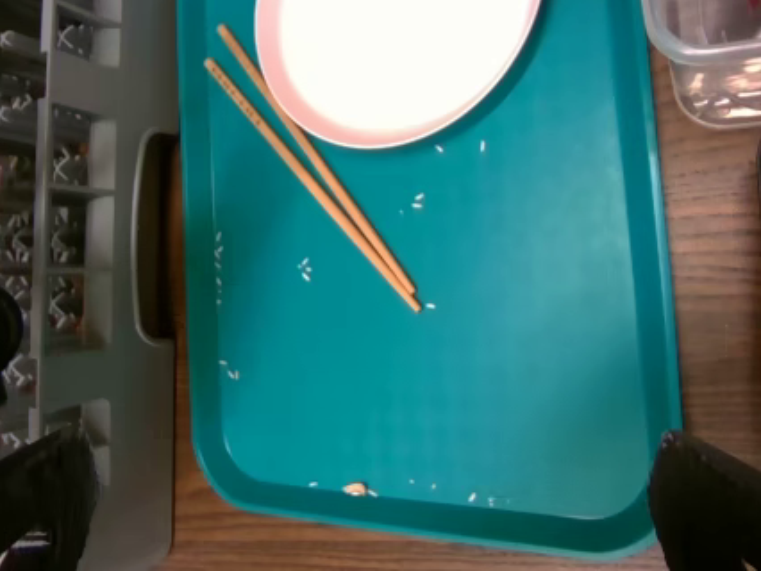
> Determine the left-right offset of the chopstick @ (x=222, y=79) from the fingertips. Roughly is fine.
Left 11cm.
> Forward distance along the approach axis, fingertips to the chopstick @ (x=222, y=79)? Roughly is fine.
35cm.
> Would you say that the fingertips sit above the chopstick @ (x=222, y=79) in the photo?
No.
